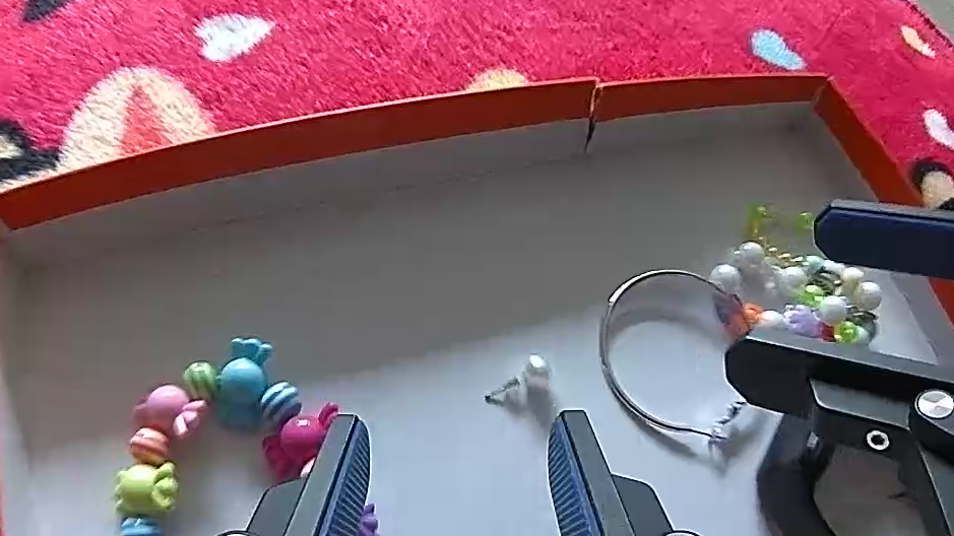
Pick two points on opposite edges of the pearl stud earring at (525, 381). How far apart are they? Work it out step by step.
True size ≈ 1.6 cm
Edges: (502, 403), (547, 362)
Size in the image = sqrt((547 - 502)^2 + (403 - 362)^2) = 61 px
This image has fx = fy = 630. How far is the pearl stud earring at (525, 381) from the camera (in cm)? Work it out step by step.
Depth = focal length * true size / size in the image = 630 * 1.6 / 61 = 16.5 cm
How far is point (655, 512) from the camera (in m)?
0.088
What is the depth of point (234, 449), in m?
0.137
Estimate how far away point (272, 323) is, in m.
0.157
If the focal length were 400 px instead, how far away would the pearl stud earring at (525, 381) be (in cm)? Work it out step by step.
Depth = focal length * true size / size in the image = 400 * 1.6 / 61 = 10.5 cm
